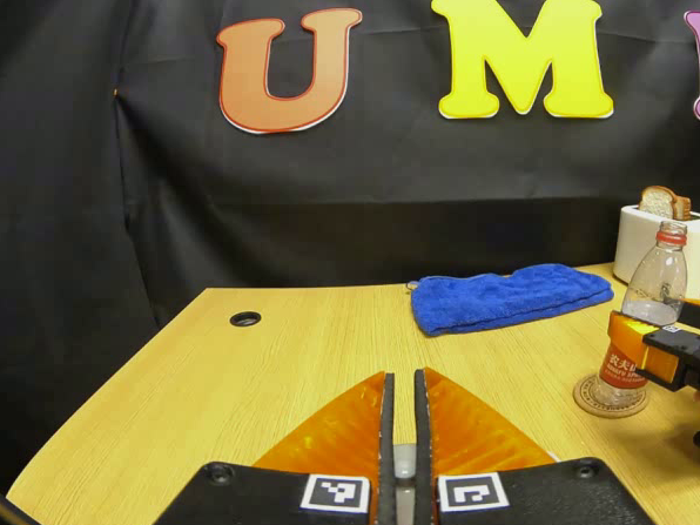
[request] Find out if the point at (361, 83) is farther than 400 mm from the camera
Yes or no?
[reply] yes
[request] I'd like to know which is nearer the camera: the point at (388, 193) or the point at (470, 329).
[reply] the point at (470, 329)
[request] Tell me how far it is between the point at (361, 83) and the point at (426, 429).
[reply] 658 mm
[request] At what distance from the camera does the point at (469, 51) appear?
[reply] 550 mm
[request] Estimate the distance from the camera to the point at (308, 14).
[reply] 594 mm
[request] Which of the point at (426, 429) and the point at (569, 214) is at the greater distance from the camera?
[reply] the point at (569, 214)
